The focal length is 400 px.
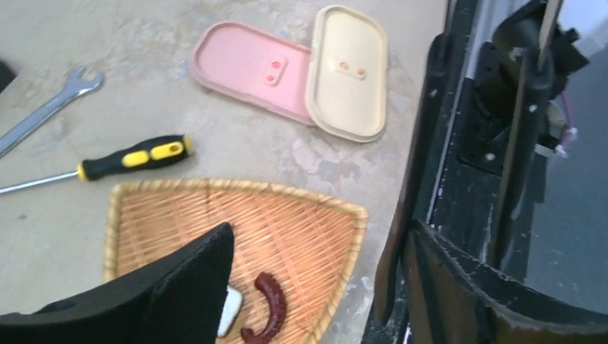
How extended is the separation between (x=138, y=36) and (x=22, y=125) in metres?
0.15

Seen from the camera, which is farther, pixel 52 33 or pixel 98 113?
pixel 52 33

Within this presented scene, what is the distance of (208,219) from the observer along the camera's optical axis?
387 millimetres

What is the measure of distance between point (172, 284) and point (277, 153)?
35.0 centimetres

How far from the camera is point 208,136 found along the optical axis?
439 mm

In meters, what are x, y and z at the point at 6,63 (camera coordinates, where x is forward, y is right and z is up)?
(0.429, -0.298, 0.110)

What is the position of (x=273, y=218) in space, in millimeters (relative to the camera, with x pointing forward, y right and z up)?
(387, -27, -44)

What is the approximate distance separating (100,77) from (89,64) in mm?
27

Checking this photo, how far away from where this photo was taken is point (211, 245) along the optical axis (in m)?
0.12

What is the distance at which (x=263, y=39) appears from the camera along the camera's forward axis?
49.1 centimetres

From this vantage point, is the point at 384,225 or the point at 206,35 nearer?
the point at 384,225

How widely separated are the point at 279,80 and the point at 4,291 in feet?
1.06

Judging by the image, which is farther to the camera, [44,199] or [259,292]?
[44,199]

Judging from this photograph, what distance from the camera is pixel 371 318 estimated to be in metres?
0.38

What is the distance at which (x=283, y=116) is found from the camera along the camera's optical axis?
45.8 centimetres

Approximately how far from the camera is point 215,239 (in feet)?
0.41

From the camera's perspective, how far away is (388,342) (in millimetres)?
372
